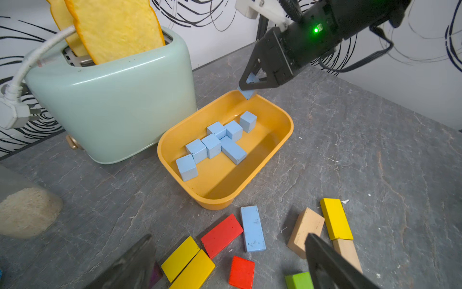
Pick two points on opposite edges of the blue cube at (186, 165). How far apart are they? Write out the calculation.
Real size ~ 4.0 cm
Edge pixels: (183, 156), (191, 178)
Size in pixels = sqrt((191 - 183)**2 + (178 - 156)**2) = 23 px
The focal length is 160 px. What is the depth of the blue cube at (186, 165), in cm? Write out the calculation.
Depth = focal length * real size / size in pixels = 160 * 4.0 / 23 = 27.8 cm
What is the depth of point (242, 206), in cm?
28.2
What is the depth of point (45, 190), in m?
0.247
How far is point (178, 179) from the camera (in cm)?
23.5
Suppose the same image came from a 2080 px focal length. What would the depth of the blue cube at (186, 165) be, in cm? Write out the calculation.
Depth = focal length * real size / size in pixels = 2080 * 4.0 / 23 = 361.7 cm
